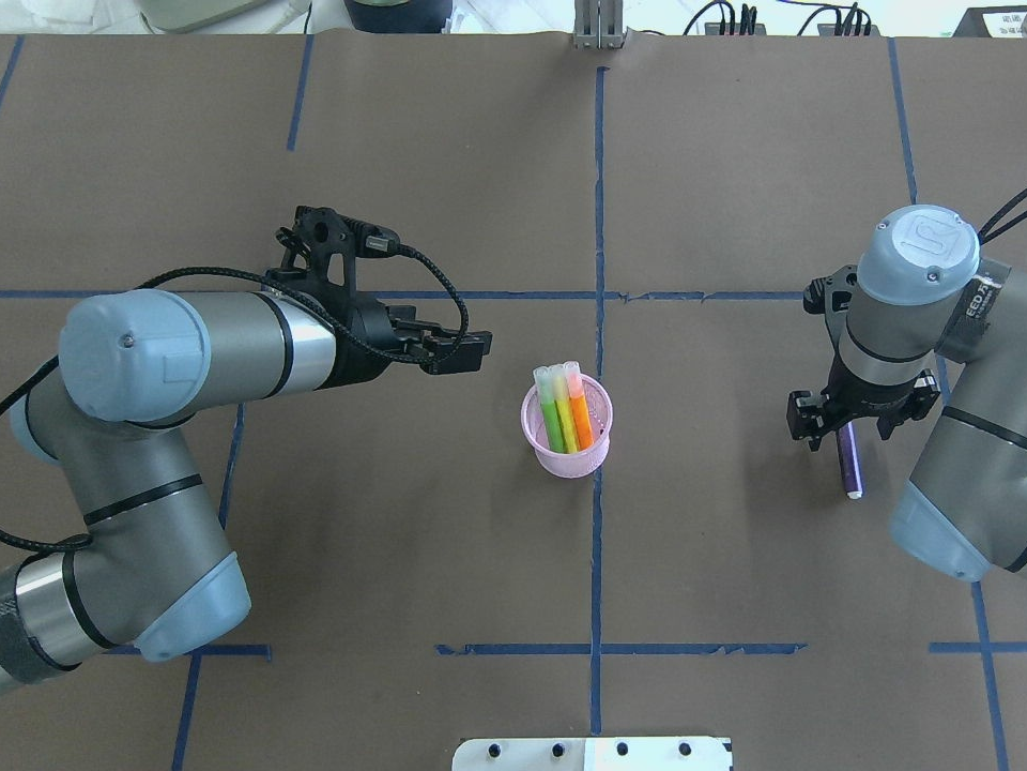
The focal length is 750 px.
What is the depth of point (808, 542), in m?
0.795
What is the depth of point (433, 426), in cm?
83.6
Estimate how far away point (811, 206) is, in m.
0.942
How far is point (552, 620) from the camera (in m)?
0.765
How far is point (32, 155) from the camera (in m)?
0.963
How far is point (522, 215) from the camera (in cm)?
93.6
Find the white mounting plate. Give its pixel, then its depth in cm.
(473, 753), 71.0 cm
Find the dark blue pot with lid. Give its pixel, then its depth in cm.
(368, 15), 111.1 cm
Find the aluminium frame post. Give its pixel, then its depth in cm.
(597, 24), 99.4 cm
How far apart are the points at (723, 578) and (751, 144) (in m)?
0.555
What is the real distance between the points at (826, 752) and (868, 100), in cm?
80.2
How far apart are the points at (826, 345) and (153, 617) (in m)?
0.704
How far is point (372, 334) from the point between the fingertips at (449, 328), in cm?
14.5
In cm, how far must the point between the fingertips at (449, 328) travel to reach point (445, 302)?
17.7
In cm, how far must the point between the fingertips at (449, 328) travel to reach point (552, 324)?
19.2
